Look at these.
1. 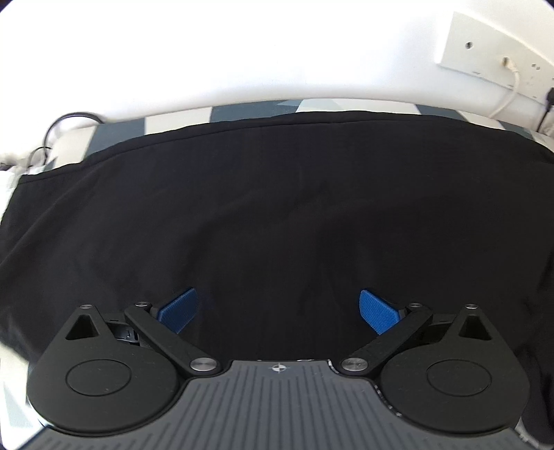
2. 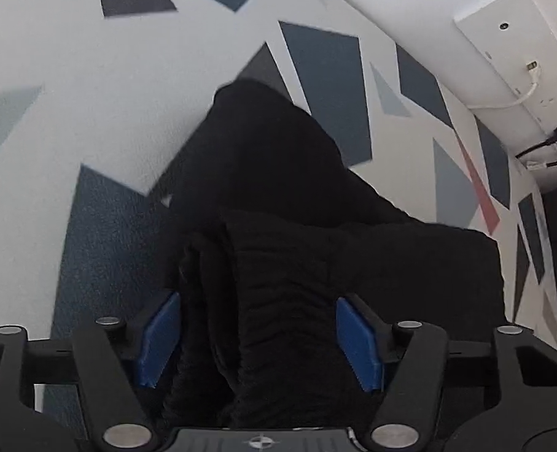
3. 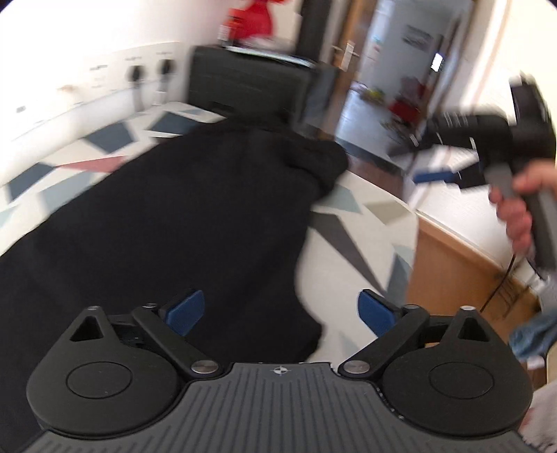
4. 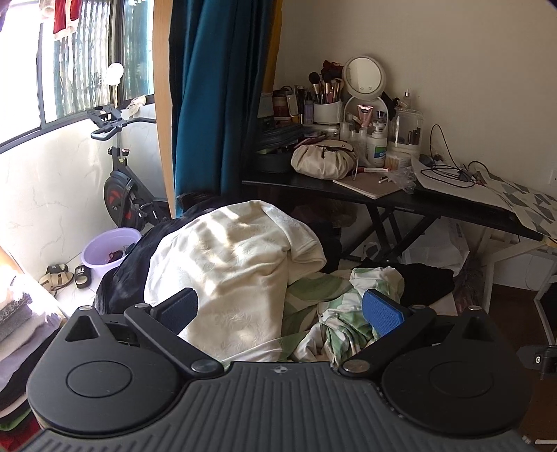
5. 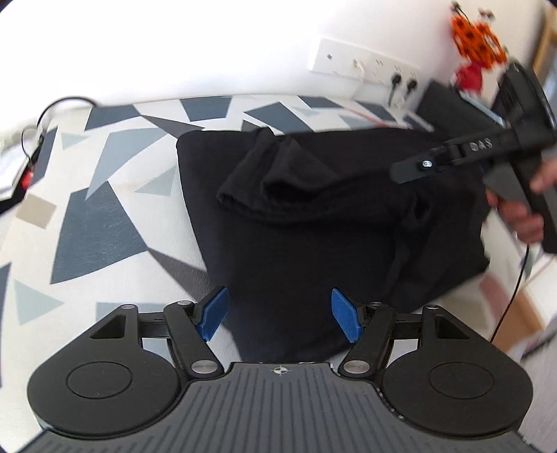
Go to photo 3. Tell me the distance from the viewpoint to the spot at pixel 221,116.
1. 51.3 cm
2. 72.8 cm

1

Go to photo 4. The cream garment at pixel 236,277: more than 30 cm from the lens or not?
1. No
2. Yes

2

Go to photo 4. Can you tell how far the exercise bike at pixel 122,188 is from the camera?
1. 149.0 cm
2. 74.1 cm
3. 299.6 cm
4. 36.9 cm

1

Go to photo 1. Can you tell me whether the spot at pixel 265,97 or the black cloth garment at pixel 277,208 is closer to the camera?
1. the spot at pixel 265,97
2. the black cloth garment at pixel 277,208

2

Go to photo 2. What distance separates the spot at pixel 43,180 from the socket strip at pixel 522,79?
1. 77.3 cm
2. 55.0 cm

2

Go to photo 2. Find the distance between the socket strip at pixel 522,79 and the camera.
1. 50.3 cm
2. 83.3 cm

1

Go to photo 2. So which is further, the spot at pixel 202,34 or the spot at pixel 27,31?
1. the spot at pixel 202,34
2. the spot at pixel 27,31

1

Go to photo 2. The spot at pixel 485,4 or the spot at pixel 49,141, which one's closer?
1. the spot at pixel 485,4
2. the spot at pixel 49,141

2

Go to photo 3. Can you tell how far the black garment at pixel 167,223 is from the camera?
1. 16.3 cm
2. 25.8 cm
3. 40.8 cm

2

